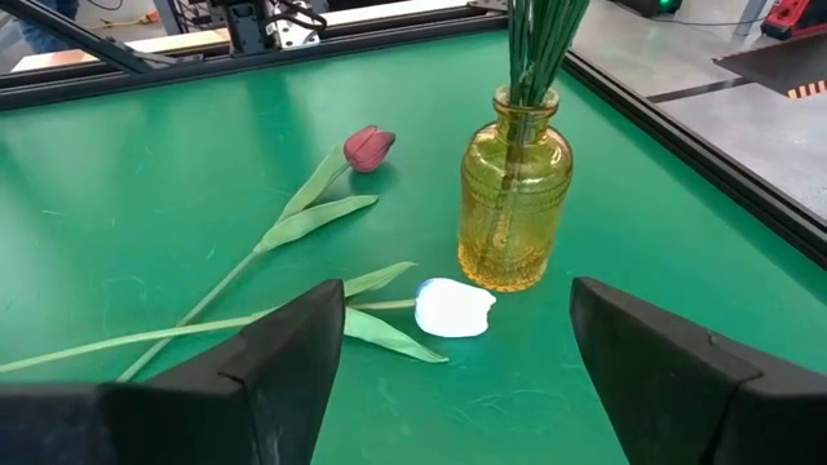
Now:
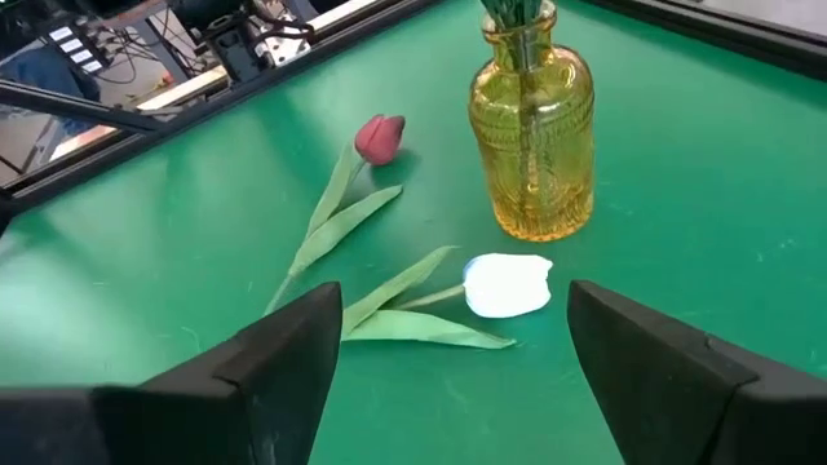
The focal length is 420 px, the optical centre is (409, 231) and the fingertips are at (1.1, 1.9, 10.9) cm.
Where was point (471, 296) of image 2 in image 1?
[419, 311]
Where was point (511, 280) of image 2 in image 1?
[457, 306]
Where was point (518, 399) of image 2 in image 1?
[439, 410]
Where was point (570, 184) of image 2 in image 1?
[533, 248]
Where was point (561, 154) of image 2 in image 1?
[531, 222]
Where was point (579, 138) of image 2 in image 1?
[549, 213]
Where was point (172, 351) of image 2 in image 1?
[117, 300]
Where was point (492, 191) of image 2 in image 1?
[463, 235]
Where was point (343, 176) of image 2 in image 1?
[325, 174]
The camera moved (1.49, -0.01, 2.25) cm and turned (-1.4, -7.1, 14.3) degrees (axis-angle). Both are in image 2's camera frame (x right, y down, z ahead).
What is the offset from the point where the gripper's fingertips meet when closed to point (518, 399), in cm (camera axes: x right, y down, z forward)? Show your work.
Match in image 1: (439, 410)
Lens distortion: small
Without the rotation = (439, 410) rotated by (1.4, 7.1, -14.3) degrees = (534, 382)
Parallax in y = 382 - 399 = -17 px
Pixels from centre = 382 - 231 = 151 px
Depth = (focal length * move down - pixels from centre * move ahead) / parallax = (420 * (-0.01) - 151 * 2.25) / (-17) = (-4.2 - 339.75) / (-17) = -343.95 / (-17) = 20.2 cm
Right of the camera = (x - centre x) * depth / focal length = (518 - 409) * 20.2 / 420 = 5.2 cm
Down from the camera = (y - centre y) * depth / focal length = (399 - 231) * 20.2 / 420 = 8.1 cm
From the fingertips = (right, down, depth) - fingertips = (5.2, 8.1, 20.2) - (1.1, 1.9, 10.9) = (4.1, 6.2, 9.3) cm
Would closing now pinch that exact spot? no
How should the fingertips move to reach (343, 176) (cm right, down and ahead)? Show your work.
Match in image 1: (325, 174)
Lens distortion: small
Without the rotation = (325, 174) rotated by (1.4, 7.1, -14.3) degrees = (365, 181)
Parallax in x = 365 - 343 = 22 px
Pixels from centre = 365 - 409 = -44 px
Depth = (focal length * move right - pixels from centre * move ahead) / parallax = (420 * 1.49 - (-44) * 2.25) / 22 = (625.8 - (-99)) / 22 = 724.8 / 22 = 32.9 cm
Right of the camera = (x - centre x) * depth / focal length = (343 - 409) * 32.9 / 420 = -5.2 cm
Down from the camera = (y - centre y) * depth / focal length = (176 - 231) * 32.9 / 420 = -4.3 cm
From the fingertips = (right, down, depth) - fingertips = (-5.2, -4.3, 32.9) - (1.1, 1.9, 10.9) = (-6.3, -6.2, 22.0) cm
Would closing now pinch that exact spot? no
